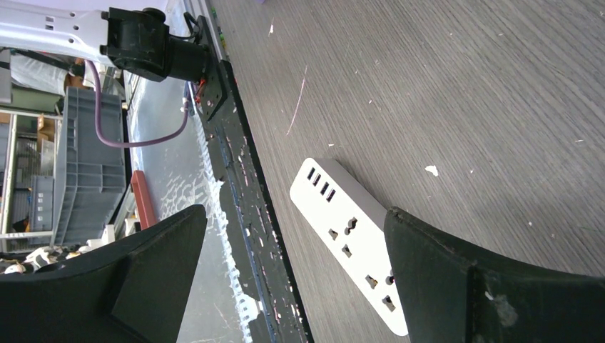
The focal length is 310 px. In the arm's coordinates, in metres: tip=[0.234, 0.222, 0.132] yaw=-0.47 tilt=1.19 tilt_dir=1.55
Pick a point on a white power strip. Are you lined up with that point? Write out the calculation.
White power strip: pixel (343, 212)
Spot straight below the gripper: (416, 211)
Gap right in the image ≈ -0.047 m
Gap up in the image ≈ 0.000 m
Image right, in the arm's axes = (cos(yaw), sin(yaw)) = (cos(-0.47), sin(-0.47)) = (0.892, -0.453)
Image up, in the arm's axes = (-sin(yaw), cos(yaw)) = (0.453, 0.892)
Move = gap right × image right + gap up × image up = -0.047 × (0.892, -0.453) + 0.000 × (0.453, 0.892) = (-0.042, 0.021) m
New position = tip + move = (0.234, 0.222) + (-0.042, 0.021) = (0.192, 0.243) m
Distance to move = √((-0.042)² + 0.021²) = 0.047 m
Lined up (within 0.02 m)? 0.047 ≥ 0.02, so no
